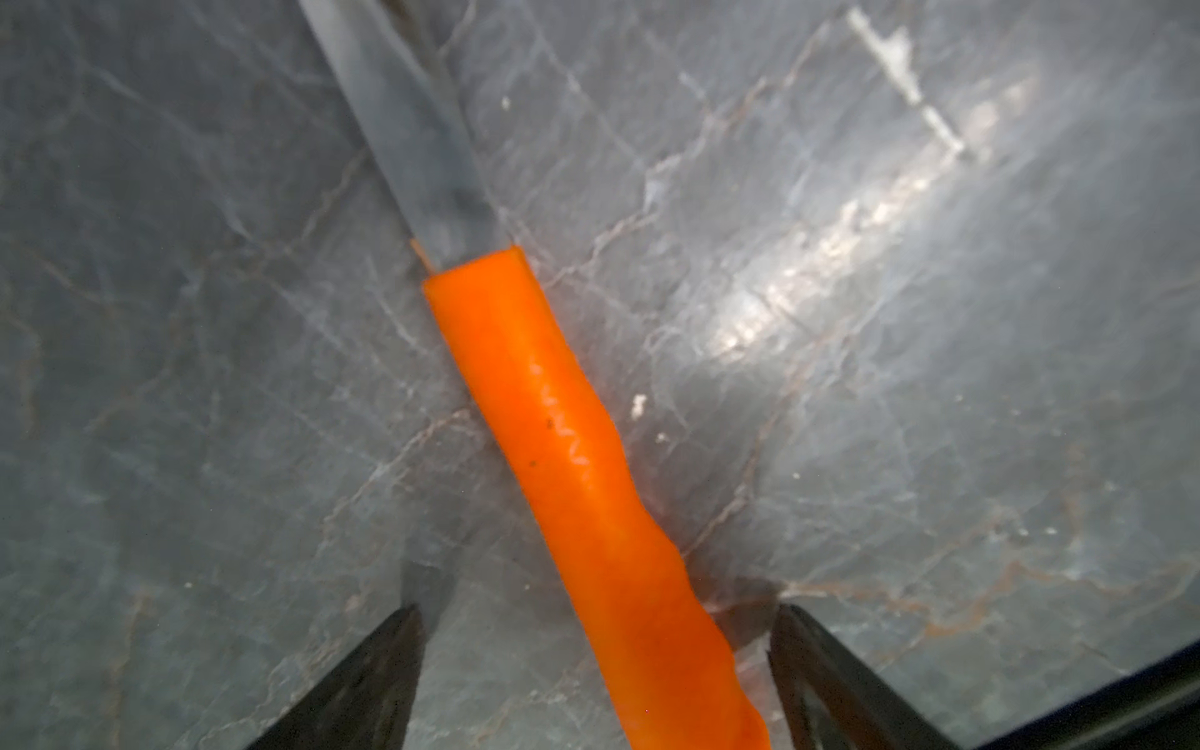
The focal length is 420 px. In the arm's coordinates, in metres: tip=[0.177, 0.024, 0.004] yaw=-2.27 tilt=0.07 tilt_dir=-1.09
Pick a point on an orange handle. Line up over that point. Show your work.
Orange handle: pixel (660, 647)
Where the gripper would land: (596, 612)
Offset right in the picture ≈ 0.012 m
Offset up in the picture ≈ 0.012 m (as if seen from straight overhead; perspective puts the point's pixel below the landing spot)
Picture right, in the arm's axes = (cos(yaw), sin(yaw)) = (cos(-2.27), sin(-2.27)) = (-0.644, -0.765)
Picture up, in the arm's axes = (-sin(yaw), cos(yaw)) = (0.765, -0.644)
Move = offset right × picture right + offset up × picture up = 0.012 × (-0.644, -0.765) + 0.012 × (0.765, -0.644) = (0.001, -0.017) m
Goal = tip + move = (0.177, 0.024) + (0.001, -0.017) = (0.178, 0.007) m
Distance to move = √(0.001² + (-0.017)²) = 0.017 m
Lined up before the move (within 0.02 m)? 0.017 < 0.02, so yes
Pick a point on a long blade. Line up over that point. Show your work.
Long blade: pixel (381, 55)
Where the gripper would land: (596, 612)
Offset right in the picture ≈ -0.027 m
Offset up in the picture ≈ 0.099 m
Picture right, in the arm's axes = (cos(yaw), sin(yaw)) = (cos(-2.27), sin(-2.27)) = (-0.644, -0.765)
Picture up, in the arm's axes = (-sin(yaw), cos(yaw)) = (0.765, -0.644)
Move = offset right × picture right + offset up × picture up = -0.027 × (-0.644, -0.765) + 0.099 × (0.765, -0.644) = (0.093, -0.043) m
Goal = tip + move = (0.177, 0.024) + (0.093, -0.043) = (0.270, -0.019) m
Distance to move = √(0.093² + (-0.043)²) = 0.102 m
Lined up before the move (within 0.02 m)? 0.102 ≥ 0.02, so no
